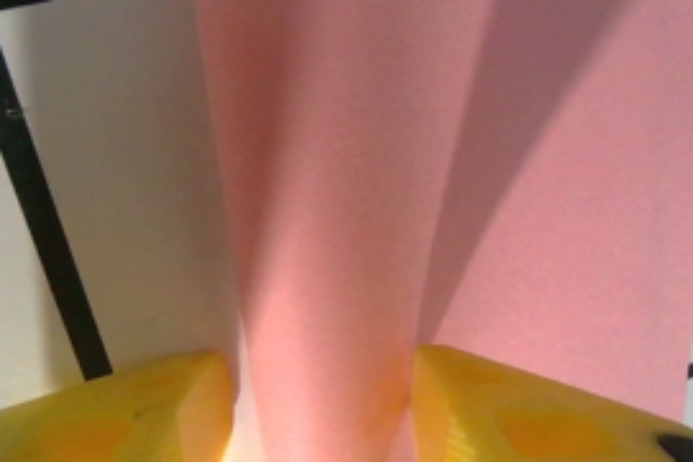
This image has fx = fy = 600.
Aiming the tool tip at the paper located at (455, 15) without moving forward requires 21 mm right and 52 mm up.
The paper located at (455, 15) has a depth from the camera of 85 mm.
